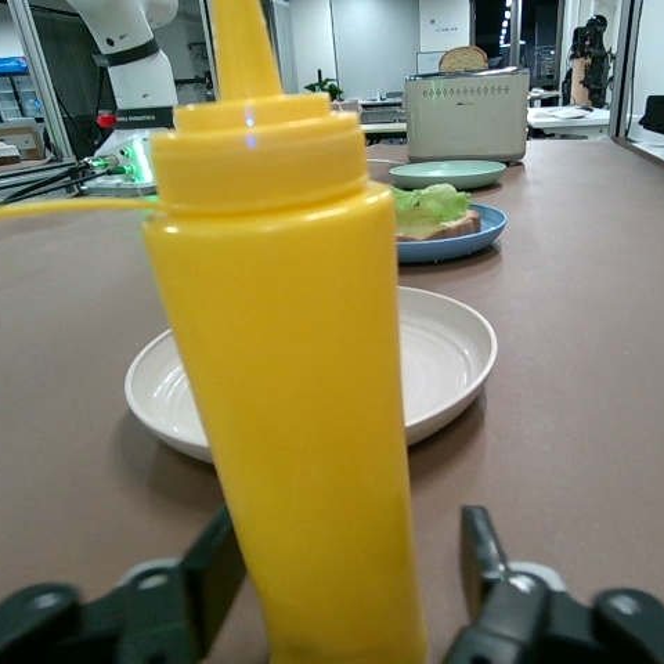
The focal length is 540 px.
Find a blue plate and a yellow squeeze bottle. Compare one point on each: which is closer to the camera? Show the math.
Blue plate: at (430, 249), depth ≈ 49.6 cm
Yellow squeeze bottle: at (270, 242), depth ≈ 7.6 cm
Comparison: 7.6 < 49.6
Answer: yellow squeeze bottle
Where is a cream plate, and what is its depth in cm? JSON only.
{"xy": [448, 342], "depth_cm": 32.3}
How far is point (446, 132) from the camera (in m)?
1.079
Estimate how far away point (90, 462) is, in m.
0.255
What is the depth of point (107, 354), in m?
0.368
